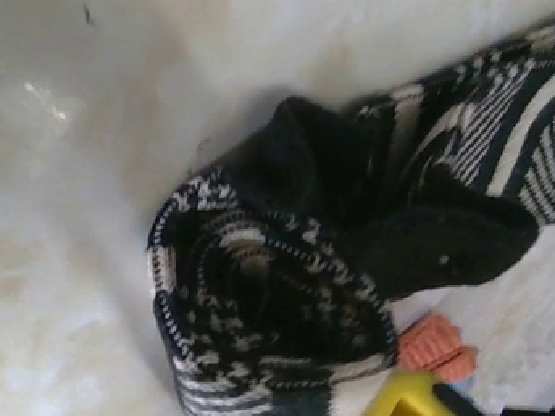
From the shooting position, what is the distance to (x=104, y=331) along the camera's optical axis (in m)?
0.132

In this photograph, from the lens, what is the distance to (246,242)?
4.64 inches

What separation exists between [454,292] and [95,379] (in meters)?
0.176

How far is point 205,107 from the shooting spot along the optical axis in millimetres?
113

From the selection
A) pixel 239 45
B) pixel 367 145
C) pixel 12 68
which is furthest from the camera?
pixel 367 145

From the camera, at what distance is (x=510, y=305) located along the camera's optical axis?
35.6cm

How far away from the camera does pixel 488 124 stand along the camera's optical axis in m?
0.162

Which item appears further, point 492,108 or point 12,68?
point 492,108

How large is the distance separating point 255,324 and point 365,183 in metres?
0.043

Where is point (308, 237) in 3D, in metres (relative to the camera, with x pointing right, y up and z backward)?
(0.006, -0.005, -0.115)

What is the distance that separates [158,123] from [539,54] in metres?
0.106

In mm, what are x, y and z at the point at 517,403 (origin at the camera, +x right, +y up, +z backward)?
(238, -195, -625)

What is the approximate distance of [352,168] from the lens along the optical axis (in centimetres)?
13.6

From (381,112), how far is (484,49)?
0.043m

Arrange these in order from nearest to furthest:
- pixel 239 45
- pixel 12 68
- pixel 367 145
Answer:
pixel 12 68
pixel 239 45
pixel 367 145

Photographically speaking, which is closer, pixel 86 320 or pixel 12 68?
pixel 12 68

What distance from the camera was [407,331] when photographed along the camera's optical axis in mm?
260

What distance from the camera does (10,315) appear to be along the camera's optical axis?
0.112m

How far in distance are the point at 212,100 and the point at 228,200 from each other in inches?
0.71

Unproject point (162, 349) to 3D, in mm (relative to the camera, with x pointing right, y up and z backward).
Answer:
(-28, -34, -151)

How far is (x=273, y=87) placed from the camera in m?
0.121

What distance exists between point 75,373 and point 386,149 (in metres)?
0.085

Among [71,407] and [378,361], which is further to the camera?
[71,407]
